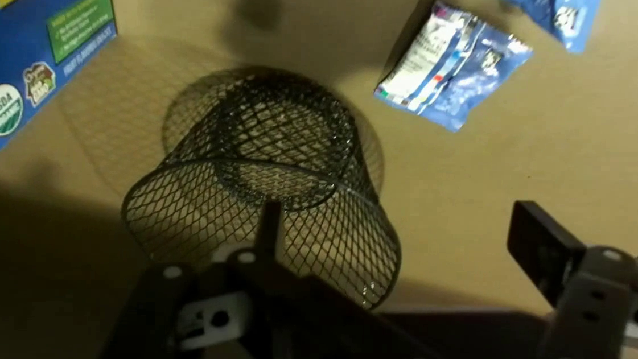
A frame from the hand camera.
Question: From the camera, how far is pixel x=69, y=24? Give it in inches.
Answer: About 8.8 in.

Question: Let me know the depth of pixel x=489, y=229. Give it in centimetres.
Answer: About 40.5 cm.

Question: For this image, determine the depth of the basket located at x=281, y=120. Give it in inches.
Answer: About 12.4 in.

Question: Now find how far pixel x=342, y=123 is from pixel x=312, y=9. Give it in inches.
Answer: About 3.5 in.

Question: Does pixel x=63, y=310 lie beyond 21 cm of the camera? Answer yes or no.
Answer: Yes.

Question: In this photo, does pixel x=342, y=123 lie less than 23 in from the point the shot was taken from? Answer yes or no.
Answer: Yes.

